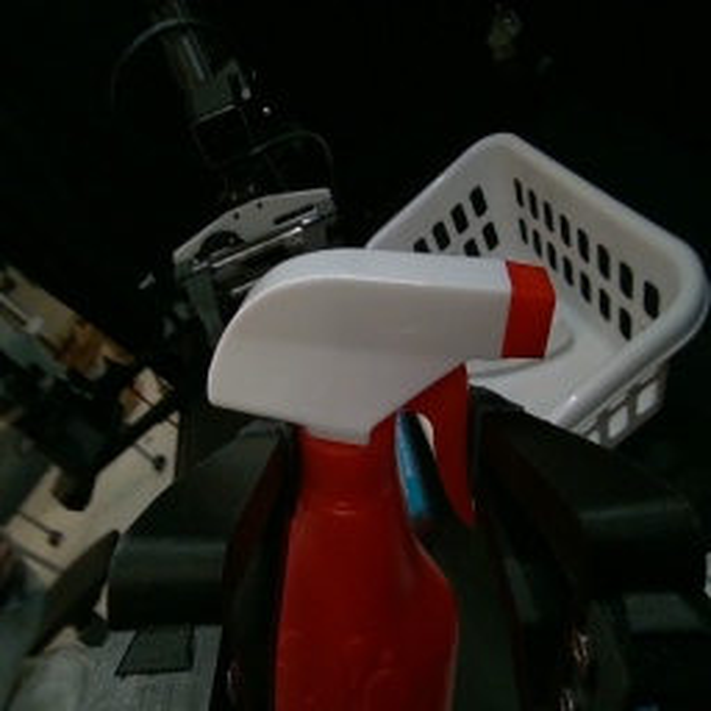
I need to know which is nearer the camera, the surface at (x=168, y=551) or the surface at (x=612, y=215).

the surface at (x=168, y=551)

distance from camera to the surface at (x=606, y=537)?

0.072 m

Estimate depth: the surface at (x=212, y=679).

0.067 m

